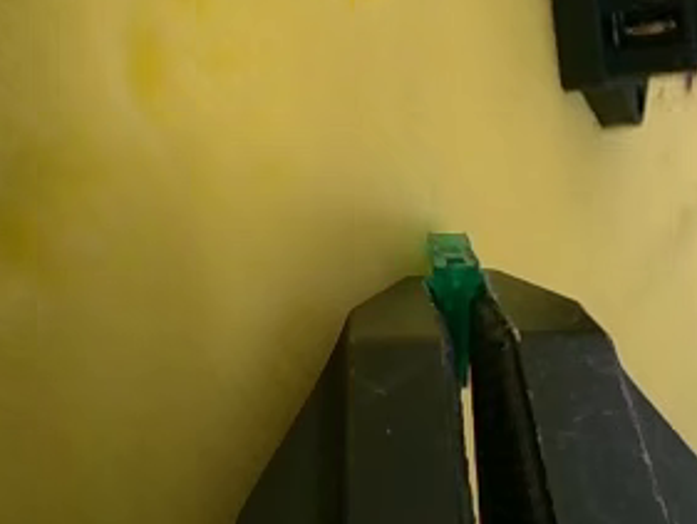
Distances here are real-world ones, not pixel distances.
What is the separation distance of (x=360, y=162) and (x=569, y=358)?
34mm

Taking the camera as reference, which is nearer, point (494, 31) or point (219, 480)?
point (219, 480)

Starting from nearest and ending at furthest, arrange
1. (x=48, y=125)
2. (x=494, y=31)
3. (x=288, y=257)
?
(x=48, y=125) < (x=288, y=257) < (x=494, y=31)

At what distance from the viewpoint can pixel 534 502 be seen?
0.064 m

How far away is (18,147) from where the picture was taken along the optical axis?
6.3cm

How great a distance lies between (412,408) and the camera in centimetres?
7.3

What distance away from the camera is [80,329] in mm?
67

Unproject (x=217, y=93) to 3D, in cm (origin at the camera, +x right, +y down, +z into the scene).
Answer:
(-1.1, -1.4, 8.0)

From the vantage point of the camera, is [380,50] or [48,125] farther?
[380,50]

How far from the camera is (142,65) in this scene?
0.238ft

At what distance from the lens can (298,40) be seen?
9.1 cm

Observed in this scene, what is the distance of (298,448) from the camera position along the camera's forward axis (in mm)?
77

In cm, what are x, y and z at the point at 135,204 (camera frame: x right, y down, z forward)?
(-1.6, -0.4, 7.2)

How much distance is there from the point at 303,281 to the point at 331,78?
2.1cm

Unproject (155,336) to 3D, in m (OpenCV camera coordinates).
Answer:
(-0.014, 0.005, 0.073)

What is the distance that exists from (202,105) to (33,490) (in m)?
0.032

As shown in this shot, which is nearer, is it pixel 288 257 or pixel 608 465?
pixel 608 465

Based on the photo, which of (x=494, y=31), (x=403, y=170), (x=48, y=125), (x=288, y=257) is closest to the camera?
(x=48, y=125)

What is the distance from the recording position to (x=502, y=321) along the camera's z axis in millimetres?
85

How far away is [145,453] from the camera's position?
0.072m

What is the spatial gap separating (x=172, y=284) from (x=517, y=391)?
28mm
